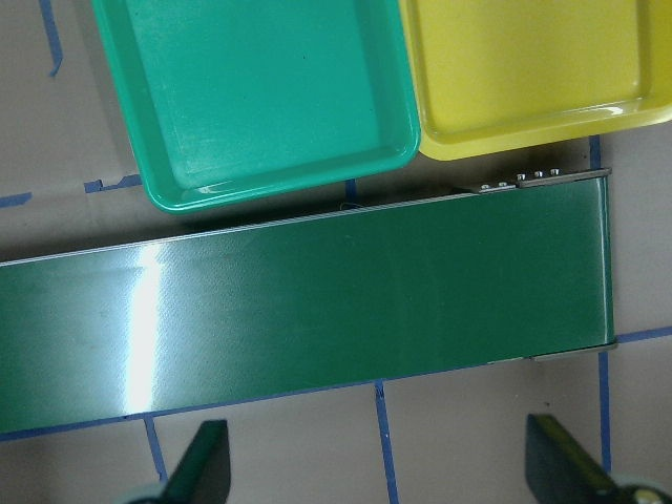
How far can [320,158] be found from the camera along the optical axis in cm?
45.5

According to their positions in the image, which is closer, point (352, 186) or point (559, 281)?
point (559, 281)

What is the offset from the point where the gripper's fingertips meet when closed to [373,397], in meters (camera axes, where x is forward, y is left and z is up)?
(0.349, -0.025, -0.094)

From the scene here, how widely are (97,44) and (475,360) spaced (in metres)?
0.438

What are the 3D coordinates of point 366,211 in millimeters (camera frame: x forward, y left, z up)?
(402, -24, 33)

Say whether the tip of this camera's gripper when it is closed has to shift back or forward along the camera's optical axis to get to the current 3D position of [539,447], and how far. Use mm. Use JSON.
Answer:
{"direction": "back", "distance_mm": 26}

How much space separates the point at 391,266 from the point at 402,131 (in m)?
0.121

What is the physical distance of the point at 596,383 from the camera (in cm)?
51.4

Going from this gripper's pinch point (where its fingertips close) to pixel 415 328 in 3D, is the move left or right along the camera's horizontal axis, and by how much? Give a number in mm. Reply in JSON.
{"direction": "right", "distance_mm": 55}

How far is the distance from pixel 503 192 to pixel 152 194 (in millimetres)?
304

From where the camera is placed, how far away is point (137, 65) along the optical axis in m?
0.432

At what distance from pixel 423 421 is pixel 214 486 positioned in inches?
16.66

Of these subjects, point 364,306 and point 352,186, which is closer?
point 364,306

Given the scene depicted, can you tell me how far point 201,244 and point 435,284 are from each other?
0.199m

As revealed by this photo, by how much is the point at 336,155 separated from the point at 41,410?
0.348 metres

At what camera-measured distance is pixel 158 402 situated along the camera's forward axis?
1.415 feet

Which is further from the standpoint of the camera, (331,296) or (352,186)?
(352,186)

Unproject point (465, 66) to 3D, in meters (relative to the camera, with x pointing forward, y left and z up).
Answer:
(0.443, -0.116, 0.168)

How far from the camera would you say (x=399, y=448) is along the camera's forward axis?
20.58 inches

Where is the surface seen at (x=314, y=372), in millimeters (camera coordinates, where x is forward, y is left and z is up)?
(429, 21, -106)

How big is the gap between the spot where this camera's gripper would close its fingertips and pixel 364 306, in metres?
0.258

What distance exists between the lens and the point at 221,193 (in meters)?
0.444

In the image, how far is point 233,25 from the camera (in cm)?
43.1

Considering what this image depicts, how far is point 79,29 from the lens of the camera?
1.418 ft

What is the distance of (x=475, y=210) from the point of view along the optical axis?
40.3cm
